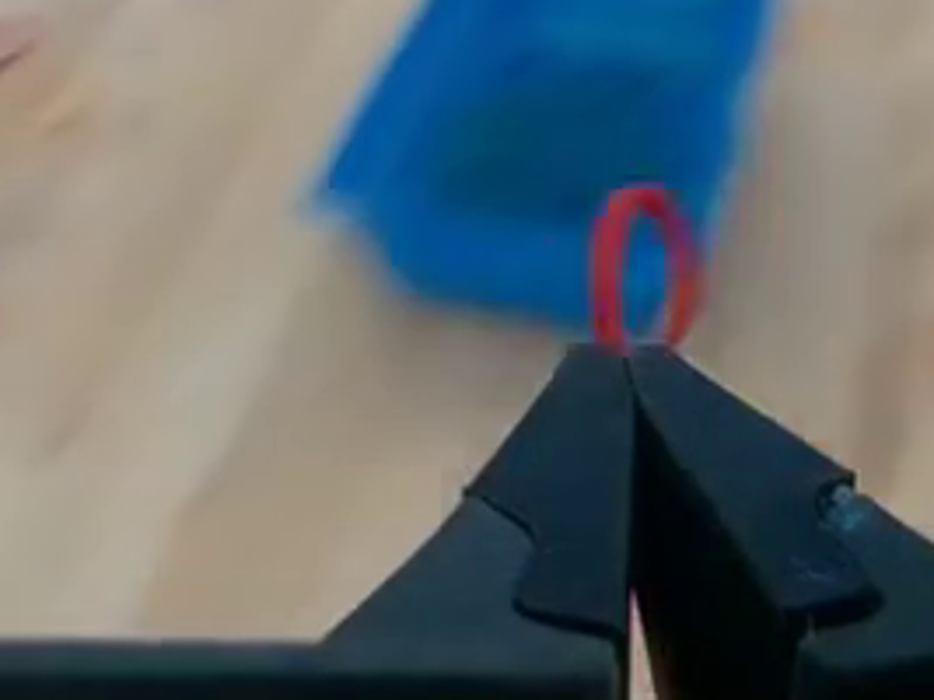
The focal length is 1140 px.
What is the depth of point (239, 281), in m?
0.39
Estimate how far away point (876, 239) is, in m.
0.38
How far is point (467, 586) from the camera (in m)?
0.06
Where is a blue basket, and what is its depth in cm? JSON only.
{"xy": [571, 68], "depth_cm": 44.0}
